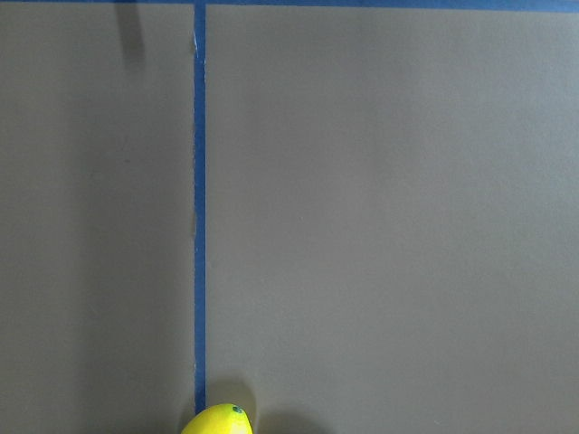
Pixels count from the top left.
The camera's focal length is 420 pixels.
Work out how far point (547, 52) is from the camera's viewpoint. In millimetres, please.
364
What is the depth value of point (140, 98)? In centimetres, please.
35.9
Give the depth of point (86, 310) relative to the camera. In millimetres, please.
370
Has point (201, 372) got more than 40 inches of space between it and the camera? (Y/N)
N
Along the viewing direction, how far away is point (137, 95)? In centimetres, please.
35.8
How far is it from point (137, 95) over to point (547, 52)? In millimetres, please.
358
